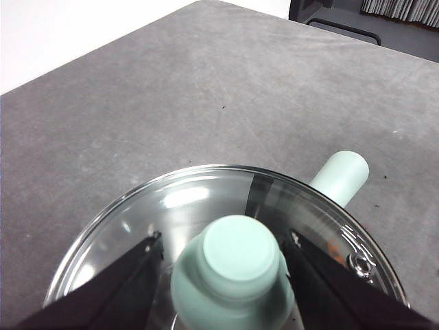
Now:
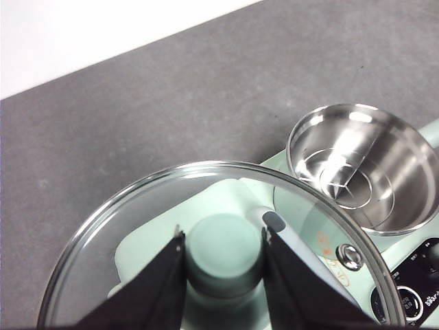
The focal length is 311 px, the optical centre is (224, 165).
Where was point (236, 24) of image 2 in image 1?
[49, 90]
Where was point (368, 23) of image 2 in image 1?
[219, 57]
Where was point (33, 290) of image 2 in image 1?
out of view
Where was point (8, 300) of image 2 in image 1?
out of view
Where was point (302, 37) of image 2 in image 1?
[142, 88]
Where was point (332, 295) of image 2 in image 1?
on the gripper
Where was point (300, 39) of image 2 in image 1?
[140, 91]
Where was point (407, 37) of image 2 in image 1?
[265, 63]
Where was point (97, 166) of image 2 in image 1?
out of view
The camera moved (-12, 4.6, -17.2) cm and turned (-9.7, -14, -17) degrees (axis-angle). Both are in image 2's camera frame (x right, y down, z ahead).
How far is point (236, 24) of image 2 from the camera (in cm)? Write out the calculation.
Same point in image 1: (49, 90)
Lens distortion: small
Corrected for the turn = (49, 90) rotated by (9.7, 14, 17) degrees = (165, 5)
Disparity in x = 165 - 236 = -71 px
Pixels from centre = 165 - 224 = -59 px
Depth = (focal length · move right - pixels from centre · move ahead) / disparity = (311 · (-12) - (-59) · (-17.2)) / (-71) = (-3732 - 1014.8) / (-71) = -4746.8 / (-71) = 66.9 cm
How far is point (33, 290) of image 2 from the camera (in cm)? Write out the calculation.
Same point in image 1: out of view, so can't triangulate
Depth ≈ 36.7 cm
